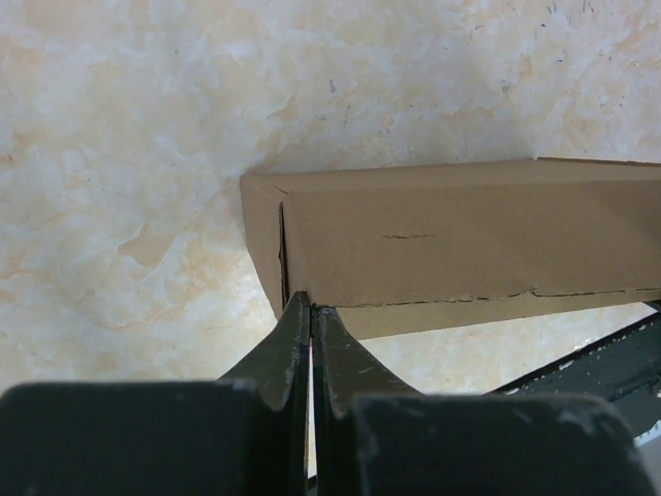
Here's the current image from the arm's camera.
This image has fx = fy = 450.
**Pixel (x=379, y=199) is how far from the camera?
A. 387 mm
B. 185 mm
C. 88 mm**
B

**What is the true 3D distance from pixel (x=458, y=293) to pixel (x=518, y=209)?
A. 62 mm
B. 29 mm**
A

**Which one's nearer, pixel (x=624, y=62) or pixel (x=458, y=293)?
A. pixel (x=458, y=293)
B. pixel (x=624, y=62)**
A

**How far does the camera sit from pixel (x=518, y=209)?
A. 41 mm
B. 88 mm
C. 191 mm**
C

